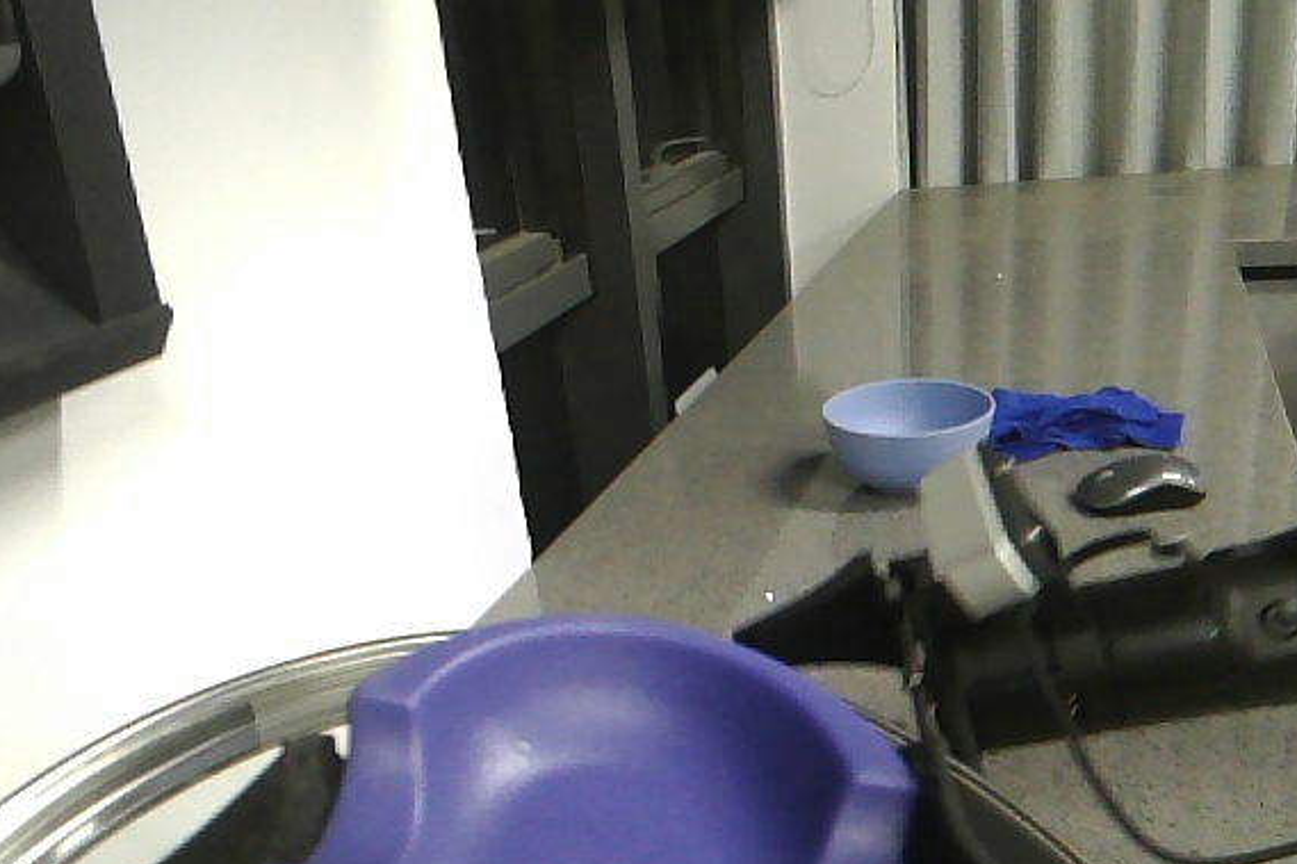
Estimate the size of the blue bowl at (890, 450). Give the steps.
Physical size ≈ 12.8 cm
Edge pixels: (828, 435), (988, 435)
Size in pixels = 988 - 828 = 160 px
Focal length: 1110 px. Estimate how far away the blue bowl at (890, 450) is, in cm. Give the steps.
Depth = focal length · physical size / size in pixels = 1110 · 12.8 / 160 = 88.8 cm
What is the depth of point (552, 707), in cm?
11.0
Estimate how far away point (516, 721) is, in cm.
10.8
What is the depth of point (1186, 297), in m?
1.381
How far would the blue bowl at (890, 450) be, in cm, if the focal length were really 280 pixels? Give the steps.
Depth = focal length · physical size / size in pixels = 280 · 12.8 / 160 = 22.4 cm
